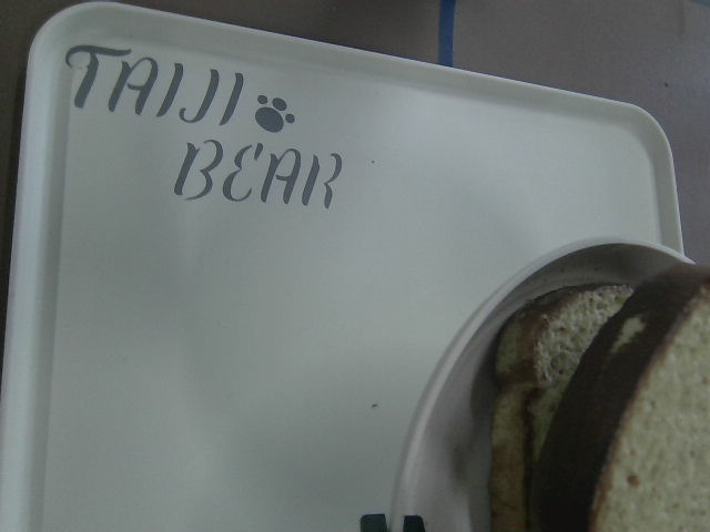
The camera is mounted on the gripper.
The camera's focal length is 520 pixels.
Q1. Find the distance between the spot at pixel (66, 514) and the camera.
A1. 0.211m

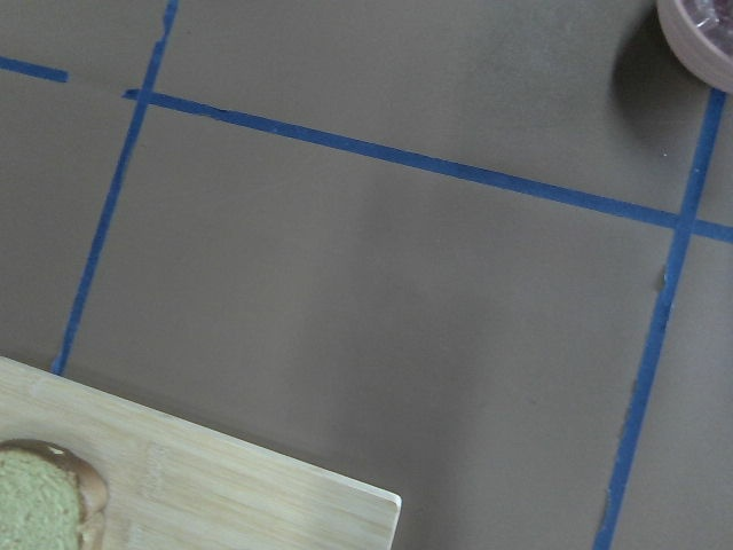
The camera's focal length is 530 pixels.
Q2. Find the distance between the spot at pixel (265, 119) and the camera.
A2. 0.399m

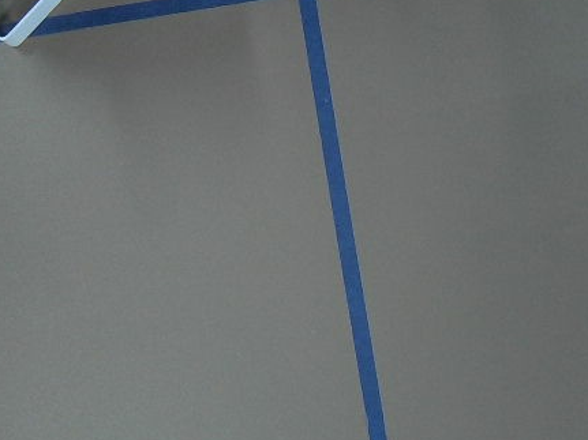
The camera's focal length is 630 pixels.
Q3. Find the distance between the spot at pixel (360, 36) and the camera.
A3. 0.364m

